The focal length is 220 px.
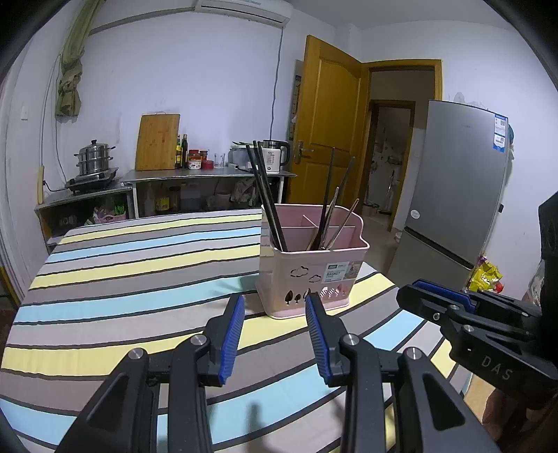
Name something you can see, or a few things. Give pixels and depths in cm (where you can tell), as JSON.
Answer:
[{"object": "steamer pot", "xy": [93, 160]}, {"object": "steel counter", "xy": [209, 174], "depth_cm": 122.0}, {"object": "pink utensil basket", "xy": [310, 275], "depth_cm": 27.9}, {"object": "grey fridge", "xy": [453, 195], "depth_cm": 77.1}, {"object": "striped tablecloth", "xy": [140, 272], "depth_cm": 33.9}, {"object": "cutting board", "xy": [158, 141], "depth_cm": 126.8}]

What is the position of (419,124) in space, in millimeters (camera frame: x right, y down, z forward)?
(1935, -1606, 2090)

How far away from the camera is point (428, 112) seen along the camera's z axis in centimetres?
77.0

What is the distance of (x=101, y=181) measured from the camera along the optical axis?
88.4 cm

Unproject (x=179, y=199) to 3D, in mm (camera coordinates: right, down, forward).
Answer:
(-736, -333, 1476)

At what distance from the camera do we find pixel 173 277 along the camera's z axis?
34.6 centimetres

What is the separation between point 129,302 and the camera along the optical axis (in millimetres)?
268

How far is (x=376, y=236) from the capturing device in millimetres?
2641

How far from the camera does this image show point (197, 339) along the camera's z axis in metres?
0.076

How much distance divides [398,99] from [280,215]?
10.875ft

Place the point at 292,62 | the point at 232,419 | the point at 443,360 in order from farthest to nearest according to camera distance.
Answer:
the point at 292,62, the point at 443,360, the point at 232,419

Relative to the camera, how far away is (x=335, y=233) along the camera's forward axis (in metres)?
0.312

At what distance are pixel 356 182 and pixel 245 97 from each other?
1365 mm

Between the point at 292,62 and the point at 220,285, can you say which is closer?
the point at 220,285

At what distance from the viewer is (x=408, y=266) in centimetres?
106.8

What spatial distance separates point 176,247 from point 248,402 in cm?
36.3

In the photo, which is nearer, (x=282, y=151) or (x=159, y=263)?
(x=159, y=263)

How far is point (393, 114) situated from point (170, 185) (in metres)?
3.361
